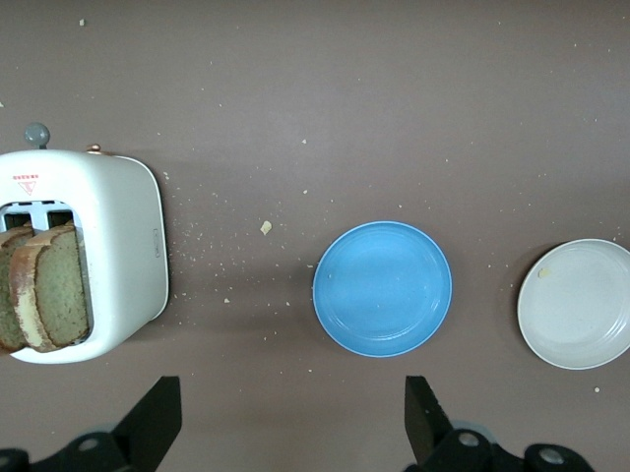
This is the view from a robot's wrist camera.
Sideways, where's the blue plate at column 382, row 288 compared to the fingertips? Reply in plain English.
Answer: Taken left-right from the claw, the blue plate is located 0.103m to the right.
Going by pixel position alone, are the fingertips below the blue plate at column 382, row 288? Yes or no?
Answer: Yes.
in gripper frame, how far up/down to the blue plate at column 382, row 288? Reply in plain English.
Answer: The up/down move of the end effector in its own frame that lines it up with the blue plate at column 382, row 288 is 0.043m down.
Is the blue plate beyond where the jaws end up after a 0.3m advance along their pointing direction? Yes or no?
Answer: Yes.
